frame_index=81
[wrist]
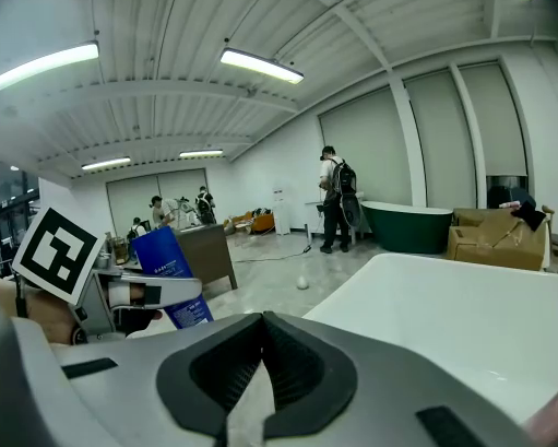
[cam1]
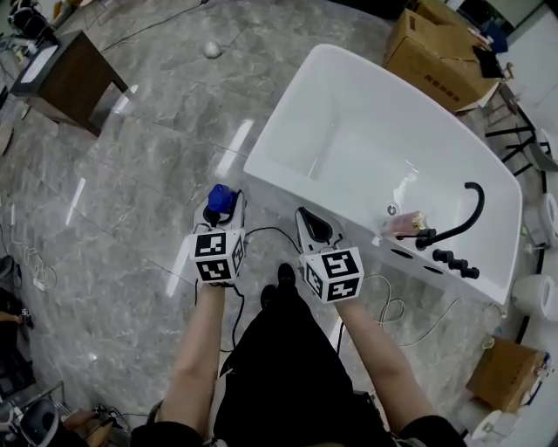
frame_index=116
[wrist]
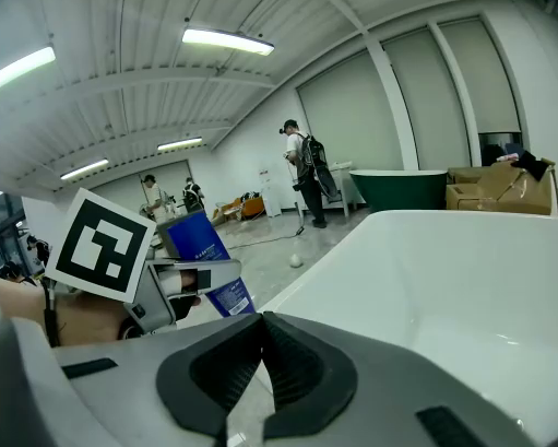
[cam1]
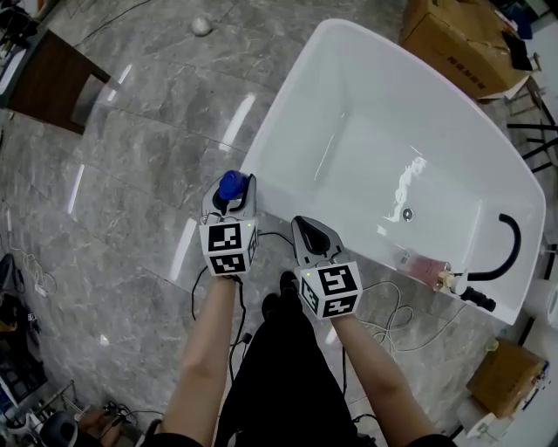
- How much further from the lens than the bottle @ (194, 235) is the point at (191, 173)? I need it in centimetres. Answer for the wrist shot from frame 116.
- Something like 425 centimetres.
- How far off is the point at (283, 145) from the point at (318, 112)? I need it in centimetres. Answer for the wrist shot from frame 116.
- About 100 centimetres.
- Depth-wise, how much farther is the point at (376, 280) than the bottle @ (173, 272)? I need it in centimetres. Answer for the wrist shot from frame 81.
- It's 45 centimetres deeper.
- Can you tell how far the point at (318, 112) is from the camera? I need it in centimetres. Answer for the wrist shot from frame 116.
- Estimated at 274 centimetres.
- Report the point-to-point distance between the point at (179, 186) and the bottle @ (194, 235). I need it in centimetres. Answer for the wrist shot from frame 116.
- It's about 505 centimetres.
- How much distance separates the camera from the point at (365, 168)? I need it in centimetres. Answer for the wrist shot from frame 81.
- It's roughly 274 centimetres from the lens.
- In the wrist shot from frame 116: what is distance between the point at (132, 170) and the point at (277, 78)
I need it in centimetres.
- I get 433 centimetres.
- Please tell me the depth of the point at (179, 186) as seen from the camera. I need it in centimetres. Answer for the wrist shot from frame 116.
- Close to 425 centimetres.
